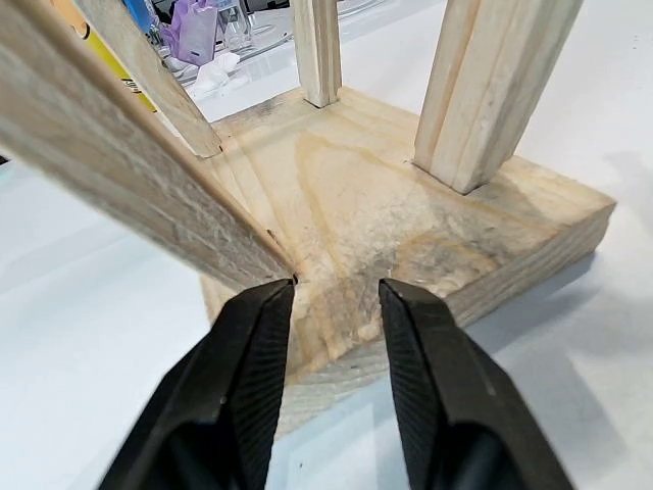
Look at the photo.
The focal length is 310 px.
the spot at pixel x=582, y=358/the spot at pixel x=422, y=293 closer to camera	the spot at pixel x=422, y=293
the spot at pixel x=324, y=425/the spot at pixel x=348, y=183 closer to camera	the spot at pixel x=324, y=425
distance from camera to the spot at pixel x=231, y=250	9 cm
depth of the spot at pixel x=364, y=363	10 cm
